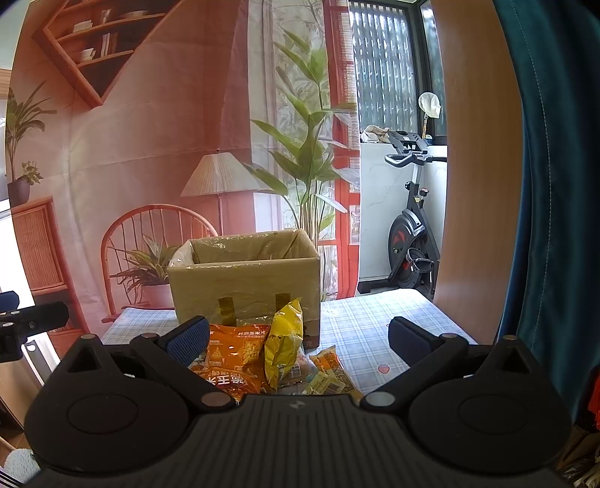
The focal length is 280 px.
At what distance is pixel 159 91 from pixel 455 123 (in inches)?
32.85

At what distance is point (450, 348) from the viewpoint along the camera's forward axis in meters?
0.077

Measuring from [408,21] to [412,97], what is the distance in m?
0.711

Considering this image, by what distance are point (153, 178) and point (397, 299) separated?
2.638 ft

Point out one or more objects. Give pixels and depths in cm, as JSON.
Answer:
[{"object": "checked cloth tablecloth", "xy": [371, 330], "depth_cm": 64.7}]

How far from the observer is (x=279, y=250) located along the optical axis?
2.383 feet

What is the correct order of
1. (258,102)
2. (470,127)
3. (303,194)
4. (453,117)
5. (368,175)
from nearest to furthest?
(470,127)
(453,117)
(258,102)
(303,194)
(368,175)

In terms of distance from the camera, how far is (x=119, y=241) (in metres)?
0.740

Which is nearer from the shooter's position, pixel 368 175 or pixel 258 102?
pixel 258 102

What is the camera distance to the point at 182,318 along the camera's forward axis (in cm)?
53.8

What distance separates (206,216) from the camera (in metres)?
0.826

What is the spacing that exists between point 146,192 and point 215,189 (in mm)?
214

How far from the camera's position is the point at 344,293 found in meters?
1.076

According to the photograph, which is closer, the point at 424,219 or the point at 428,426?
the point at 428,426

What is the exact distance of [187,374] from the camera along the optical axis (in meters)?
0.065

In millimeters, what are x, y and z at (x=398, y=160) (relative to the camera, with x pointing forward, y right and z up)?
(1309, 520, 450)

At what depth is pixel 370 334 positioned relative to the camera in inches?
25.01

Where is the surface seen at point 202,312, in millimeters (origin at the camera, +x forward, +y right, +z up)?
(537, -190, -129)
